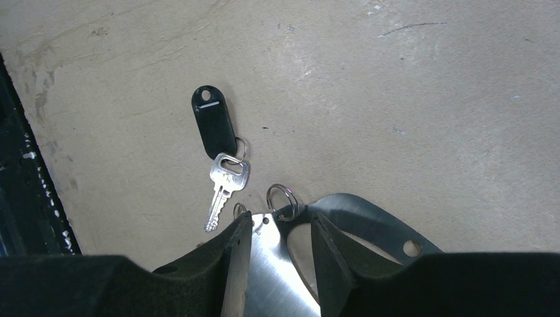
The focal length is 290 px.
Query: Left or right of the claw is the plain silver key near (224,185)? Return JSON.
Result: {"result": "left"}
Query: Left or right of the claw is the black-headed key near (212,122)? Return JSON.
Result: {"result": "left"}
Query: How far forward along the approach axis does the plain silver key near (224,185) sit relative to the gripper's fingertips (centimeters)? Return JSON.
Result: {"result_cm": 3.2}
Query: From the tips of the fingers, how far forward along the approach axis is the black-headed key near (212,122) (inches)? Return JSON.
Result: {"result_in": 2.3}
